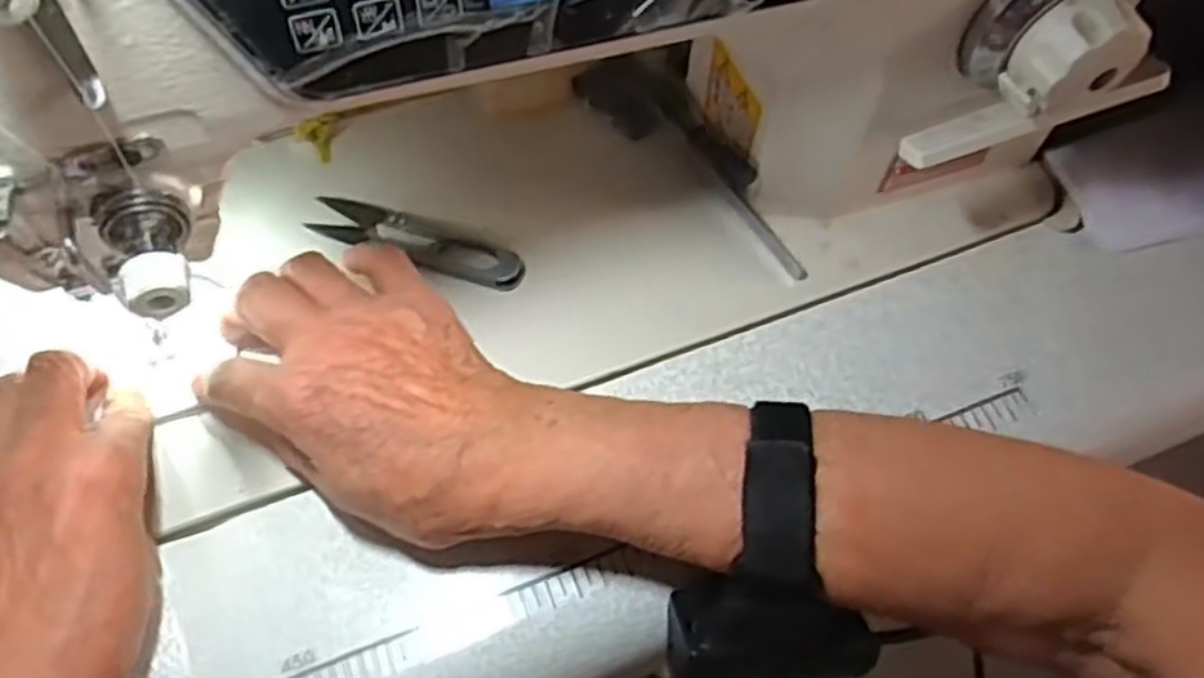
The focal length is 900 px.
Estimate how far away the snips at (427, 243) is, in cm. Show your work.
Endpoints: (317, 200), (524, 267)
Real size ≈ 9.7 cm
Size in the image = sqrt((524 - 317)^2 + (267 - 200)^2) = 218 px
Depth = focal length * real size / size in the image = 900 * 9.7 / 218 = 40.0 cm
